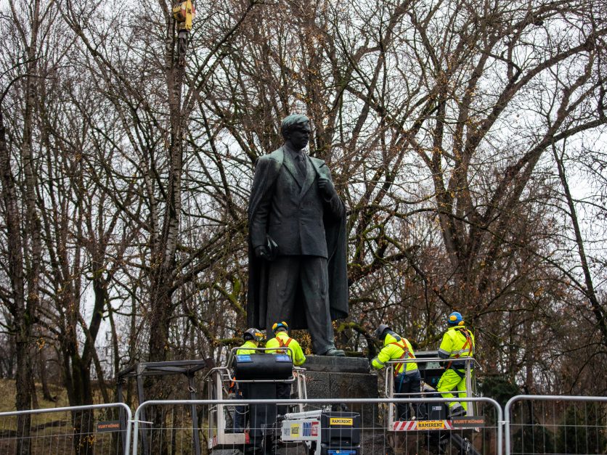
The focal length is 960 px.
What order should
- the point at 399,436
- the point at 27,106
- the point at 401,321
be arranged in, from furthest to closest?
the point at 401,321 > the point at 27,106 > the point at 399,436

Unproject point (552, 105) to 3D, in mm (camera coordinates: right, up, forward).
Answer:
(5313, 2606, 20531)

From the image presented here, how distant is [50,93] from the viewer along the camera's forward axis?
72.9 feet

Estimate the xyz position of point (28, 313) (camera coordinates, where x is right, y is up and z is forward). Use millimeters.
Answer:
(-5764, -1812, 20189)

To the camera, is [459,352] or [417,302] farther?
[417,302]

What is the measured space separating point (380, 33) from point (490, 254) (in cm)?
544

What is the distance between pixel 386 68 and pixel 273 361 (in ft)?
43.4

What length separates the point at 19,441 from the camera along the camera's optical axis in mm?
11065

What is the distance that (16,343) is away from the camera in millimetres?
18079

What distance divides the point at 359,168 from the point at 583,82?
5180 millimetres

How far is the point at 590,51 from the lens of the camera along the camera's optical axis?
19904 millimetres

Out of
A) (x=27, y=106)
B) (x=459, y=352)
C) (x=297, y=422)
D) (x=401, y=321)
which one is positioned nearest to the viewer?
(x=297, y=422)

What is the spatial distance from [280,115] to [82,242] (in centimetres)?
472

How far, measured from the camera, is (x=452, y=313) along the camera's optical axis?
37.0ft

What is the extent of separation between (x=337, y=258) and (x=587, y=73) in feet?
36.9

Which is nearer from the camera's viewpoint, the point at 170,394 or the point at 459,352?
the point at 459,352

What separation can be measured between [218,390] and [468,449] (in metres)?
2.40

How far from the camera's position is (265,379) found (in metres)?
8.67

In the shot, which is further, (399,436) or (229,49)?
(229,49)

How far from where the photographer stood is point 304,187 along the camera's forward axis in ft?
33.0

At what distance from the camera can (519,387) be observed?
20174mm

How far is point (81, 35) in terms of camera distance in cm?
1919

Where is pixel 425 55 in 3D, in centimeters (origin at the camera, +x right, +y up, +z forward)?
(275, 387, 2163)
